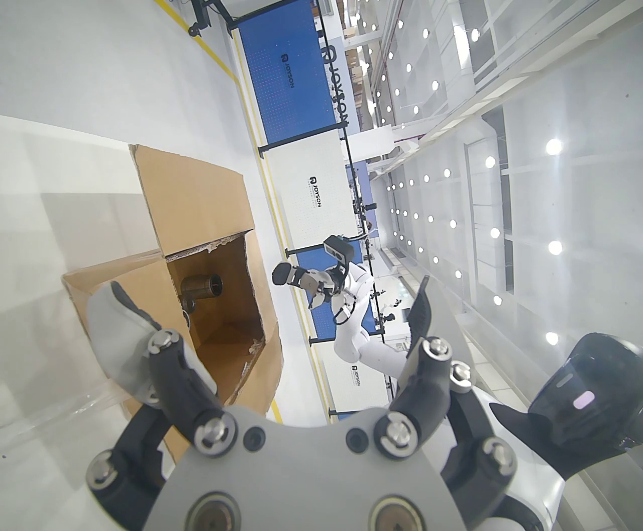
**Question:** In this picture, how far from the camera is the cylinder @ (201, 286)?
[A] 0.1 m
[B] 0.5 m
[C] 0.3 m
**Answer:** [B] 0.5 m

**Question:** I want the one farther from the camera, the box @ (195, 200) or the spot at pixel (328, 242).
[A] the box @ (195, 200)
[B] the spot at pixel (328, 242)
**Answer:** [B] the spot at pixel (328, 242)

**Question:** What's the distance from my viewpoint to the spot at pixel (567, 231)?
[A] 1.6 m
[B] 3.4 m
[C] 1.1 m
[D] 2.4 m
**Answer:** [B] 3.4 m

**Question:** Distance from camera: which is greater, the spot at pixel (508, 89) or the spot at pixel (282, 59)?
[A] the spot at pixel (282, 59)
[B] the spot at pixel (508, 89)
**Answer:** [B] the spot at pixel (508, 89)

